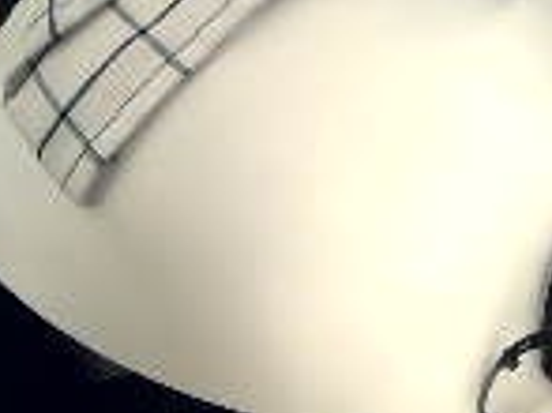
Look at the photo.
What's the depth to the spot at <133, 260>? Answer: Approx. 0.134 meters.
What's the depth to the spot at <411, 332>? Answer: Approx. 0.127 meters.
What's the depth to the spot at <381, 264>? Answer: Approx. 0.130 meters.
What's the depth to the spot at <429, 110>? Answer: Approx. 0.135 meters.
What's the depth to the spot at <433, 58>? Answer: Approx. 0.137 meters.
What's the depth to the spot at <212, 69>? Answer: Approx. 0.140 meters.
